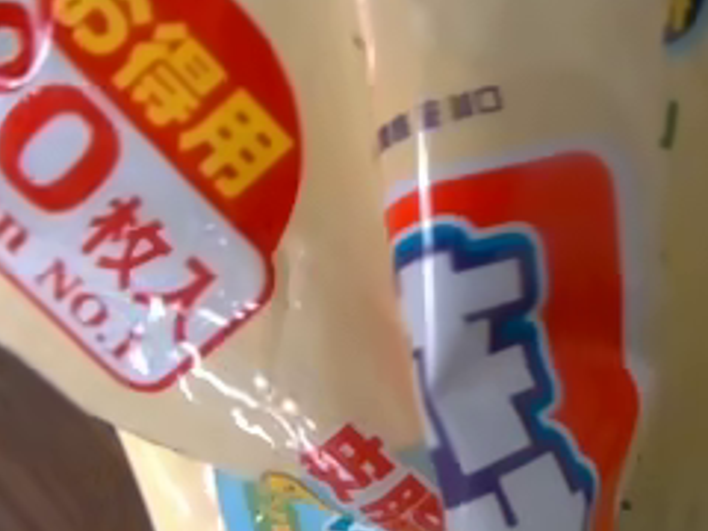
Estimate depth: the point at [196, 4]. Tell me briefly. Looks like 8.1 centimeters.
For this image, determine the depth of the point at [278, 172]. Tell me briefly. The depth is 8.3 centimeters.
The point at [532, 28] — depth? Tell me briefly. 6.5 centimeters from the camera.
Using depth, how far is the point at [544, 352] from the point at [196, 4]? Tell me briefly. approx 4.1 centimeters
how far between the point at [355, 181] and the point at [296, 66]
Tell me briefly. About 1.1 centimeters.
